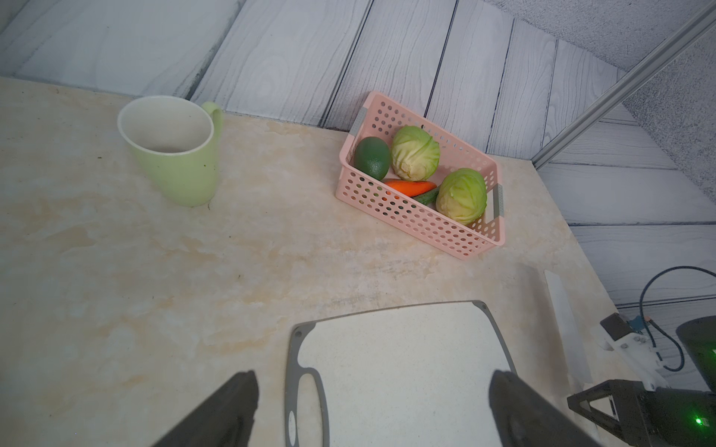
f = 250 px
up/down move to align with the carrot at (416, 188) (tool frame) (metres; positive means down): 0.052
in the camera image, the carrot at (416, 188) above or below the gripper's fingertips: above
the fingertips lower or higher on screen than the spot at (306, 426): higher
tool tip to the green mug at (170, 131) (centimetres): 33.7
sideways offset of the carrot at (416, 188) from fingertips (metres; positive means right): 0.096
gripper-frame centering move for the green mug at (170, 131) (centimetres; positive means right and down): [-22.5, -5.6]
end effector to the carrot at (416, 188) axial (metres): 0.385
